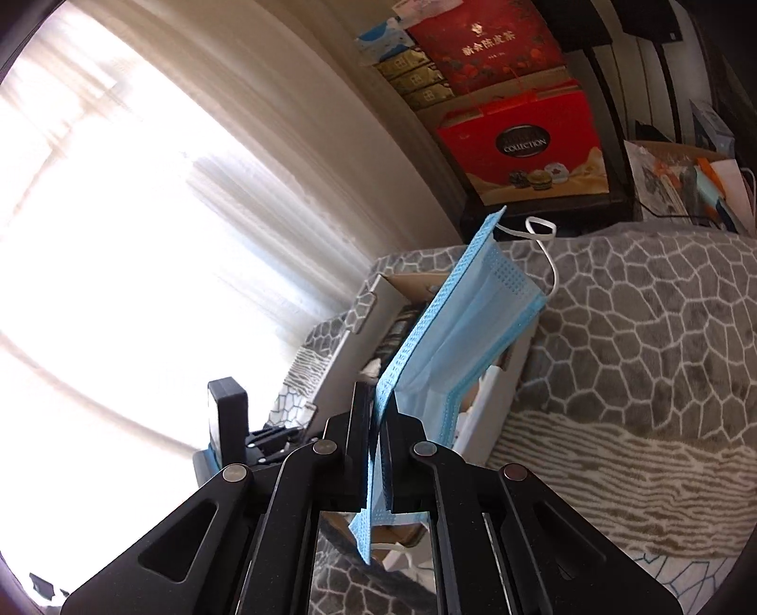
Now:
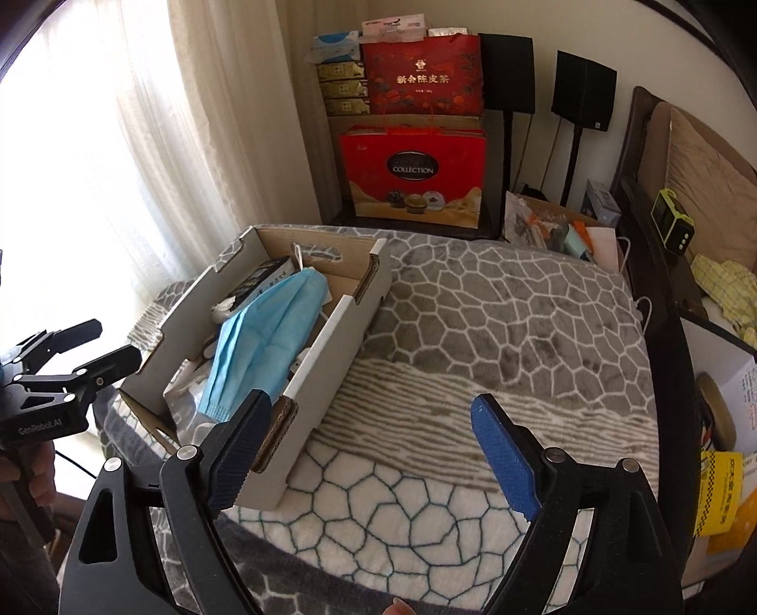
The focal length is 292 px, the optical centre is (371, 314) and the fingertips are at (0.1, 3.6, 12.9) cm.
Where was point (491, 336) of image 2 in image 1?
[645, 369]
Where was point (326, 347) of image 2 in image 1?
[481, 418]
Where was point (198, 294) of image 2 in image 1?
[344, 362]
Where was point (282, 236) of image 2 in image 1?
[414, 280]
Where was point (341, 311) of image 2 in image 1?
[490, 383]
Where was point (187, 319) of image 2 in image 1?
[337, 387]
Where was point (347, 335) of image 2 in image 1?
[499, 400]
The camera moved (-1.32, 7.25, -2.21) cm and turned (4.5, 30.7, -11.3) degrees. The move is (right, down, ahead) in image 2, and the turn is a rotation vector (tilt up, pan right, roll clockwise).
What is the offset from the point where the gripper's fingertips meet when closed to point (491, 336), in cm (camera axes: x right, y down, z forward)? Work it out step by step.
In image 1: (645, 369)
Lens distortion: too large to triangulate
Estimated depth ≈ 26.1 cm
Right of the camera ≈ 11.4 cm
Down from the camera ≈ 2.1 cm
From the fingertips = (right, down, depth) - fingertips = (11.4, 2.1, 26.1) - (0.1, 3.6, 12.9) = (11.3, -1.5, 13.2) cm
Is that point where the fingertips would close? no
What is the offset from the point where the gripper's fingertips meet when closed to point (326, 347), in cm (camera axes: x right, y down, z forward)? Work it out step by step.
In image 1: (481, 418)
Lens distortion: too large to triangulate
Estimated depth ≈ 20.2 cm
Right of the camera = (x - centre x) * depth / focal length = (326 - 371) * 20.2 / 292 = -3.1 cm
Down from the camera = (y - centre y) * depth / focal length = (347 - 314) * 20.2 / 292 = 2.3 cm
From the fingertips = (right, down, depth) - fingertips = (-3.1, 2.3, 20.2) - (0.1, 3.6, 12.9) = (-3.2, -1.3, 7.3) cm
Is that point where the fingertips would close? no
